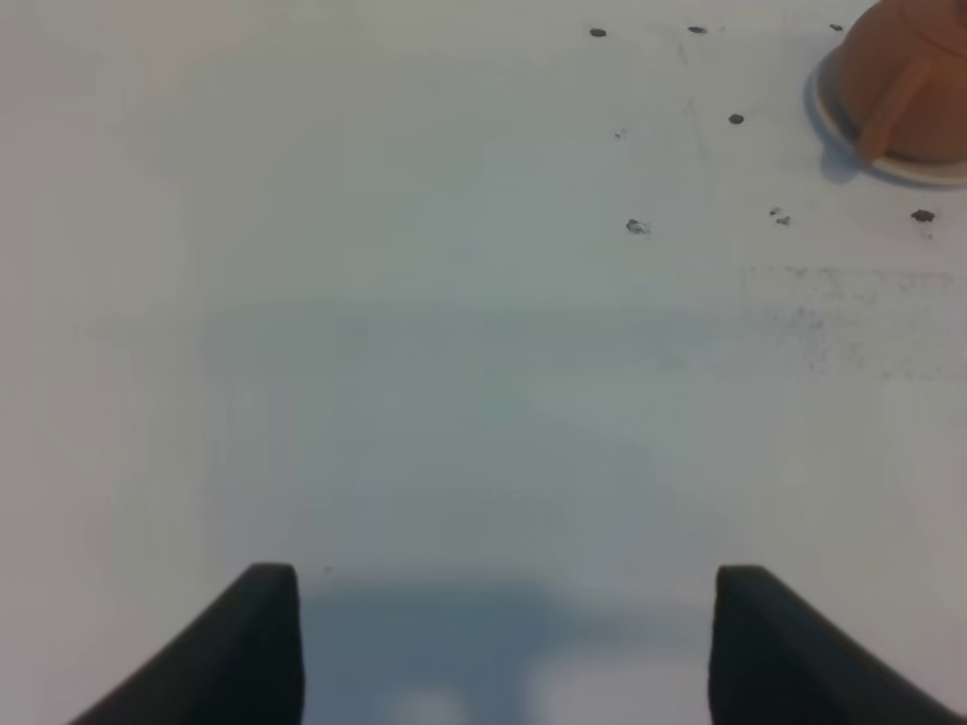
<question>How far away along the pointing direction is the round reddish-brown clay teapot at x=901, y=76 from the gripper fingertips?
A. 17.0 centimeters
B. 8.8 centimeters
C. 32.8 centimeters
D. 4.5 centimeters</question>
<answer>C.</answer>
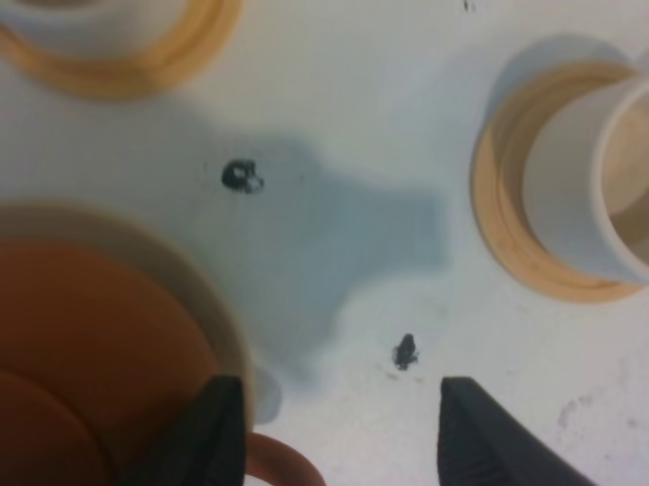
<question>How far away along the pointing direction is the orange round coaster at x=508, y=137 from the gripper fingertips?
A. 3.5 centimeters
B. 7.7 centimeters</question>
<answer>B.</answer>
